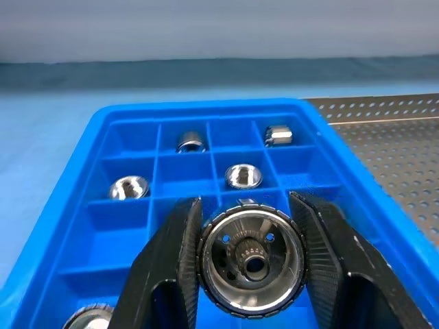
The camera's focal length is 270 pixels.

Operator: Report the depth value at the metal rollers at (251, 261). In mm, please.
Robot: 86mm
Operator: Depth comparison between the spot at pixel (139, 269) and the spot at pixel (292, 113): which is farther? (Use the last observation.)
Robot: the spot at pixel (292, 113)
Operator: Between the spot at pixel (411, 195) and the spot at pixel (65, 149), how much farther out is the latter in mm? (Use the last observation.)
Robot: 42mm
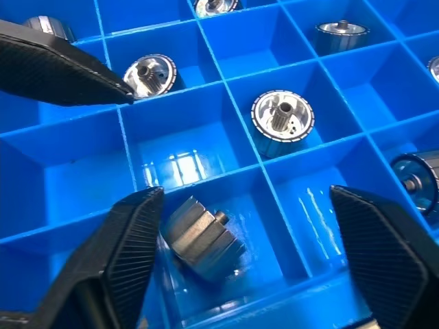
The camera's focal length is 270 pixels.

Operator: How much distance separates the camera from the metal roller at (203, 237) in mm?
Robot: 115mm
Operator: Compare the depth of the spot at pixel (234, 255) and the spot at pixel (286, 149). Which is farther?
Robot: the spot at pixel (286, 149)
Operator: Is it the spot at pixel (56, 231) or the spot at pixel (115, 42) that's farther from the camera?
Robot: the spot at pixel (115, 42)
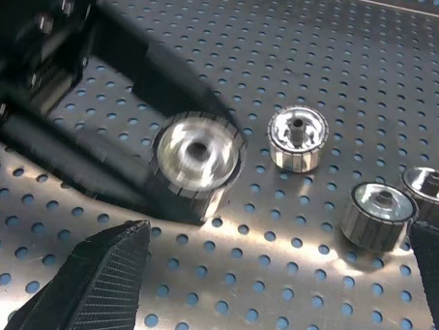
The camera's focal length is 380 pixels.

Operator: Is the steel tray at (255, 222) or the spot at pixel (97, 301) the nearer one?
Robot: the spot at pixel (97, 301)
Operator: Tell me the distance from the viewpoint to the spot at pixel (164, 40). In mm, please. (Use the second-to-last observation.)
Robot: 168mm
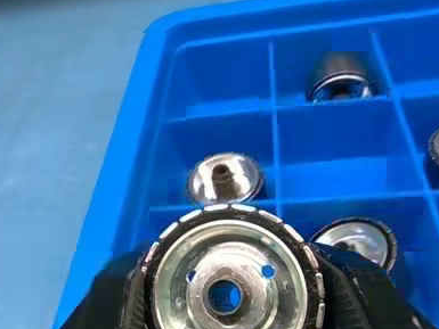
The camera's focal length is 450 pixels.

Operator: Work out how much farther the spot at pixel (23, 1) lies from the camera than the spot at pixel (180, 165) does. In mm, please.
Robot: 217mm
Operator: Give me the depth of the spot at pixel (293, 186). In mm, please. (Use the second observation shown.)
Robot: 156mm
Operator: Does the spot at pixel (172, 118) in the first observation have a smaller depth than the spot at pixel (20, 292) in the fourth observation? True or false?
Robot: false
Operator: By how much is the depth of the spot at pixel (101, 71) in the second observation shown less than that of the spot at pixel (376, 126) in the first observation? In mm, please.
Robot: 272mm
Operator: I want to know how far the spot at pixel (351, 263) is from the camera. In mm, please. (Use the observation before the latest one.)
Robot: 209mm
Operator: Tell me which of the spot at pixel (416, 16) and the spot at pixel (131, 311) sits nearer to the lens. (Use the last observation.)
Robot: the spot at pixel (131, 311)
